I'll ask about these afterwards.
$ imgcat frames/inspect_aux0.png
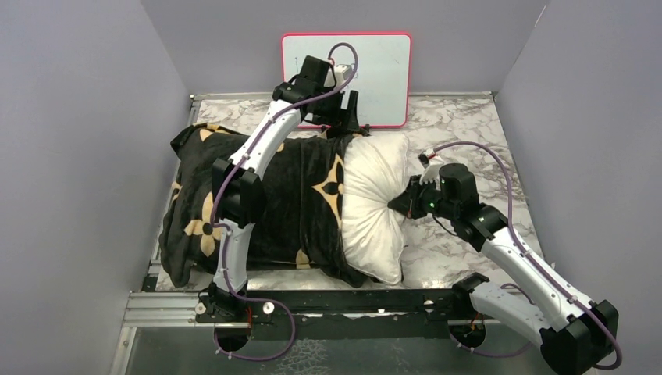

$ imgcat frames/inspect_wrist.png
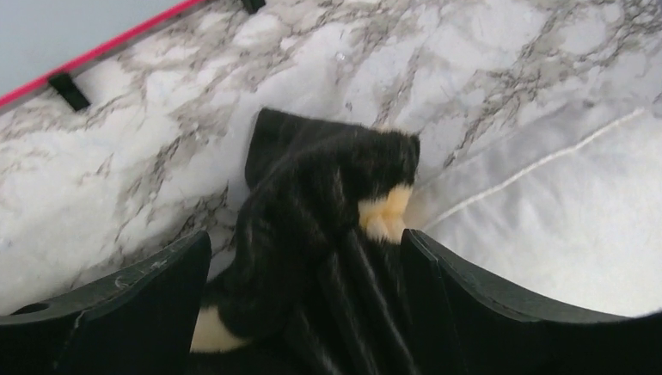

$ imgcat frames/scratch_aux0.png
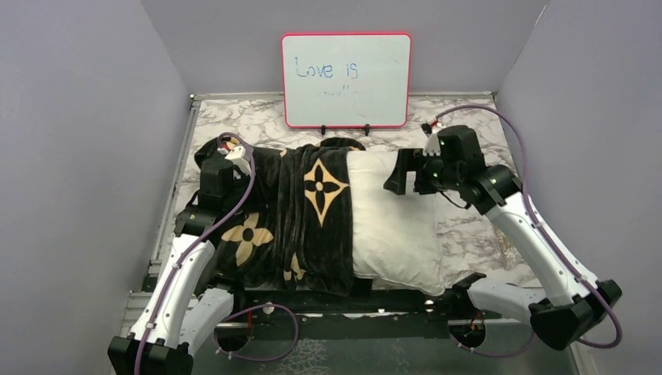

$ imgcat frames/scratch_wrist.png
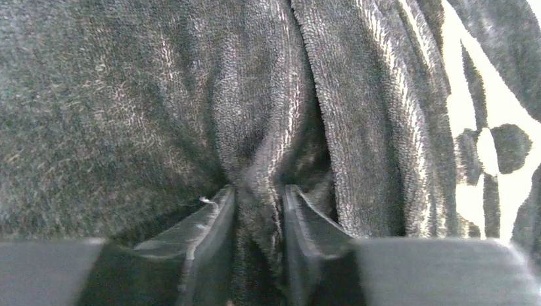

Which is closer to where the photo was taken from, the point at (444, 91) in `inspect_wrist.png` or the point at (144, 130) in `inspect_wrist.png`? point at (144, 130) in `inspect_wrist.png`
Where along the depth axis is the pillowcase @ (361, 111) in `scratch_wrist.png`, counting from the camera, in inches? 5.4
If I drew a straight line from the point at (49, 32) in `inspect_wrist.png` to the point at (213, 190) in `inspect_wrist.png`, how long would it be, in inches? 6.1
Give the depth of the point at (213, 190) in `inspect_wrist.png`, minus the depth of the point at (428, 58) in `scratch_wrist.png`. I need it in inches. 6.3
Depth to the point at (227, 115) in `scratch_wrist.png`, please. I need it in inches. 5.5
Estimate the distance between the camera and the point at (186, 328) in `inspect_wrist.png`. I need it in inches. 4.8
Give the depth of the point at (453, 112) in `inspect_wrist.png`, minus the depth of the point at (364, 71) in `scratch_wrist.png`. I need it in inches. 10.1
